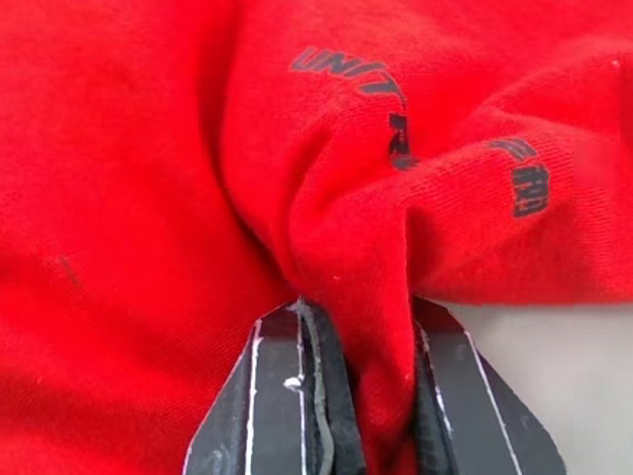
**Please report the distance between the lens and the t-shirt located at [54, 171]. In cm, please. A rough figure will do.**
Roughly 10 centimetres.

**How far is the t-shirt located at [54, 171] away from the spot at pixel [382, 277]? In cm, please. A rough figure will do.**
7 centimetres or so.

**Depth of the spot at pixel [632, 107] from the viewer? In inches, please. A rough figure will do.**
4 inches from the camera.

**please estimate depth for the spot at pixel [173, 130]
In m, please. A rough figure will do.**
About 0.11 metres.

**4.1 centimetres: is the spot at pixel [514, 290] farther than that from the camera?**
yes

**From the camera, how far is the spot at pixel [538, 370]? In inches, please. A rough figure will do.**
Around 4 inches.

